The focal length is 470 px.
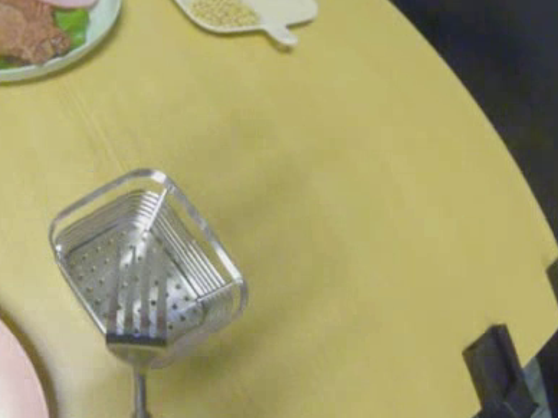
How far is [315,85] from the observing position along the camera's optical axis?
45.3cm

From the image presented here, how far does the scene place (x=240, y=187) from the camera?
0.38m

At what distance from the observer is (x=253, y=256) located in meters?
0.36

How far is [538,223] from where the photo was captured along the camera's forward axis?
0.51m

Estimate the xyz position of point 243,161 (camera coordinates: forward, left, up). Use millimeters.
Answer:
(387, 28, 45)

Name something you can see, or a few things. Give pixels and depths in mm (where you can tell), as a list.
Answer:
- yellow counter (370, 187): 428 mm
- wire cutlery holder (156, 259)
- fork (140, 367)

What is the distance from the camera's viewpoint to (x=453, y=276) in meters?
0.43

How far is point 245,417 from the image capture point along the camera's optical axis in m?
0.31

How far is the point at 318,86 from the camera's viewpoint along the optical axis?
1.488 ft

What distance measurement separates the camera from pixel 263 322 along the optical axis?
34.1 cm

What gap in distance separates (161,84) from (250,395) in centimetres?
29.9

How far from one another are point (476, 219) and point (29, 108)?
0.44m

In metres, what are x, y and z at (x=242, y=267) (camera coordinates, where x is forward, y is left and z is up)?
(0.351, 0.027, -0.051)

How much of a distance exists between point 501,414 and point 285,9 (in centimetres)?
50.5

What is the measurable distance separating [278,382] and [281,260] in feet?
0.35

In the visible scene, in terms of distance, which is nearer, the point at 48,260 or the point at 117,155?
the point at 48,260

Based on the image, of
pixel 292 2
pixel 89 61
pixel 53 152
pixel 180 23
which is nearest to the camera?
pixel 53 152

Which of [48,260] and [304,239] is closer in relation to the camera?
[48,260]
